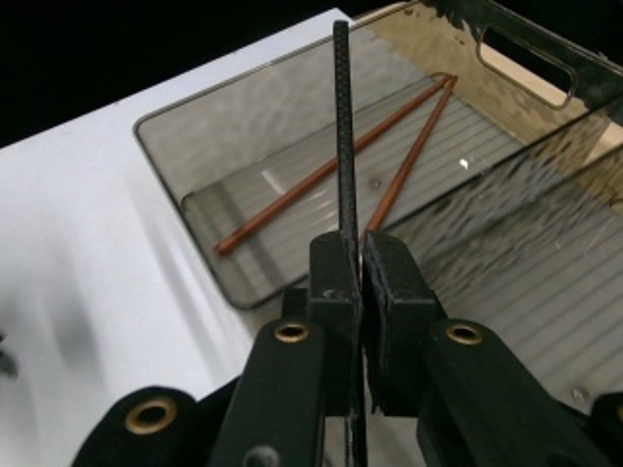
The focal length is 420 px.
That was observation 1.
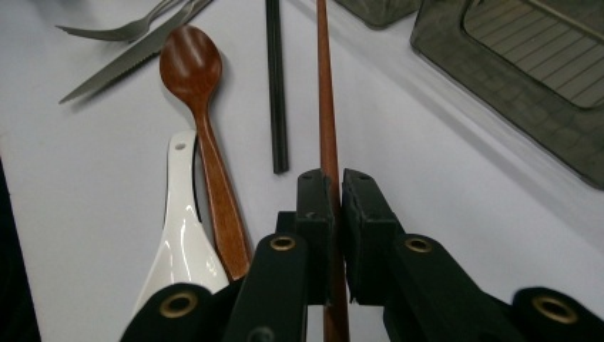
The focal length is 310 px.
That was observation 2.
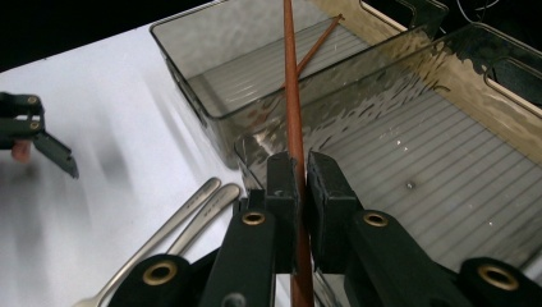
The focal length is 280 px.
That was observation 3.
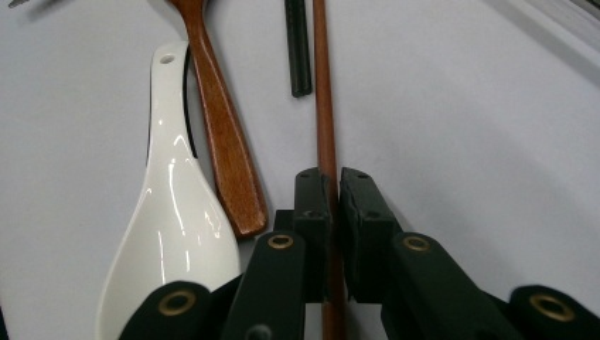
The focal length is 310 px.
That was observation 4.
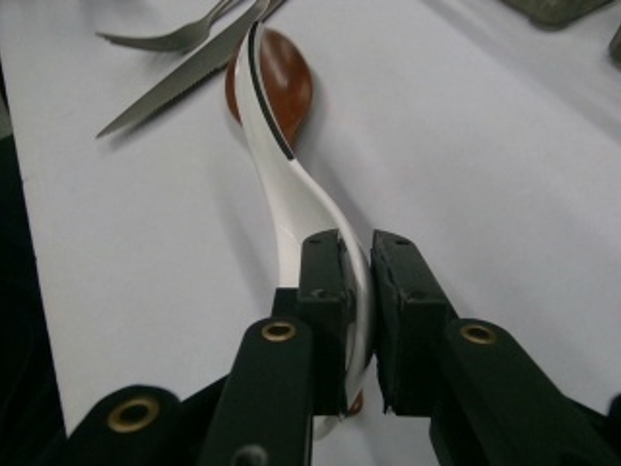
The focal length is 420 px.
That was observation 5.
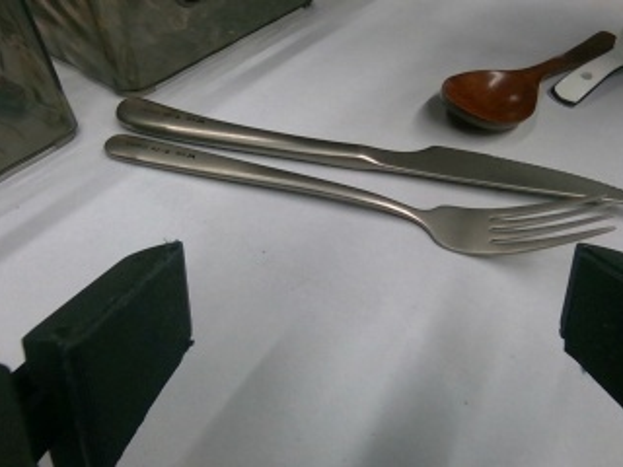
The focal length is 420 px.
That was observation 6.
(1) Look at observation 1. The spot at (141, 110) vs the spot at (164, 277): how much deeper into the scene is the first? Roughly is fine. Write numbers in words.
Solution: eleven centimetres
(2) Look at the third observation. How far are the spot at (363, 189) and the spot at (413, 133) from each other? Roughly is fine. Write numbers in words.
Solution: nine centimetres
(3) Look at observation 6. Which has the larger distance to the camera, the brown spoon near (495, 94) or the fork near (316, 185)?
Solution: the brown spoon
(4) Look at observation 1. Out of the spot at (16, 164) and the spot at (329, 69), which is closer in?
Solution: the spot at (329, 69)
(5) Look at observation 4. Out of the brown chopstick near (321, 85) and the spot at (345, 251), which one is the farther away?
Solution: the brown chopstick near (321, 85)
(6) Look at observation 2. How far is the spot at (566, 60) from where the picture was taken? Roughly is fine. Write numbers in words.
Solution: twenty-one centimetres
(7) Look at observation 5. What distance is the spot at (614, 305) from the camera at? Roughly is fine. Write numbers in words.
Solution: fourteen centimetres
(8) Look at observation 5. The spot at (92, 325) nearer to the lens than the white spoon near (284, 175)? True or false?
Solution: false
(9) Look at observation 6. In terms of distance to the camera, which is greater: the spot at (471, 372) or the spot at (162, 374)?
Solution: the spot at (471, 372)
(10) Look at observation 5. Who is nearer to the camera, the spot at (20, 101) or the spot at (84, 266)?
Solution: the spot at (84, 266)
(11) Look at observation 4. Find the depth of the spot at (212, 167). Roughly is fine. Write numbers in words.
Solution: eleven centimetres
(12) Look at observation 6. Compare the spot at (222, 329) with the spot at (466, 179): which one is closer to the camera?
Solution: the spot at (222, 329)
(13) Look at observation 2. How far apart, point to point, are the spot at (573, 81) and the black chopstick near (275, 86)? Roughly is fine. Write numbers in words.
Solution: nineteen centimetres
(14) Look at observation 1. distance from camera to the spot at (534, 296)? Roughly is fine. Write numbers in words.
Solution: twenty-five centimetres
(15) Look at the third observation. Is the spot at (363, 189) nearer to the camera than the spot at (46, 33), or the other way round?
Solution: the spot at (363, 189)
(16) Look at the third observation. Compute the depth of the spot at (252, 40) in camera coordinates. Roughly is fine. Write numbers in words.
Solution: thirty-six centimetres
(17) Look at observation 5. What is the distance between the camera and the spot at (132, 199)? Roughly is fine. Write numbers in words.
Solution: nineteen centimetres
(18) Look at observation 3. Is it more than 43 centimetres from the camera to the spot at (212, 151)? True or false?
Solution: false
